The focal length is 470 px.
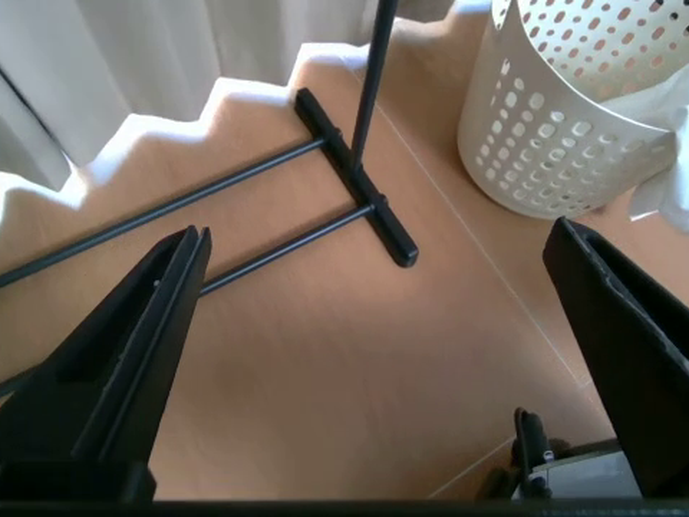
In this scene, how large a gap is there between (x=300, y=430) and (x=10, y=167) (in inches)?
25.15

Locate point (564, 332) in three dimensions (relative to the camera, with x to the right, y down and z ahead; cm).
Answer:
(37.8, 12.7, 81.5)

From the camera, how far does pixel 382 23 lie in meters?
0.575

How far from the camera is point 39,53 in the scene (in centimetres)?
64.6

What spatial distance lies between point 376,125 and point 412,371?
1.616ft

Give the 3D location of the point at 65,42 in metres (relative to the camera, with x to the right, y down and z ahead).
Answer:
(-0.401, -0.310, 0.673)

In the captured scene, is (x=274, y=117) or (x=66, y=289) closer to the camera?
(x=66, y=289)

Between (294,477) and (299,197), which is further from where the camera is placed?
(299,197)

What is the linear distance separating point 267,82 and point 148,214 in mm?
356

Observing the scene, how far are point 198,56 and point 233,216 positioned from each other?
28.2cm

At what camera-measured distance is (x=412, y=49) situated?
3.460 ft

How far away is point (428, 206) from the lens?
894 millimetres

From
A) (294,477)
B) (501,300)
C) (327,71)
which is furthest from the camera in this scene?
(327,71)

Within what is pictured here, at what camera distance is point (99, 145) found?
85.4 cm

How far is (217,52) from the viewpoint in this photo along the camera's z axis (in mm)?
868

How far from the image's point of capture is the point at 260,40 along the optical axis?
0.851m

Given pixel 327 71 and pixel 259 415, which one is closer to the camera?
pixel 259 415

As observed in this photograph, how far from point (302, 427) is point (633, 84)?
2.840 feet

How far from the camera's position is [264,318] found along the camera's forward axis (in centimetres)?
78.2

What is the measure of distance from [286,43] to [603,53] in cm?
60.2

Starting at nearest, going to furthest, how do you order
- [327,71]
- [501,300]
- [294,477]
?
[294,477], [501,300], [327,71]

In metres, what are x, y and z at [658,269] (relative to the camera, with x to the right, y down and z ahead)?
(0.586, 0.020, 0.887)

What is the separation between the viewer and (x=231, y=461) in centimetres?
69.0
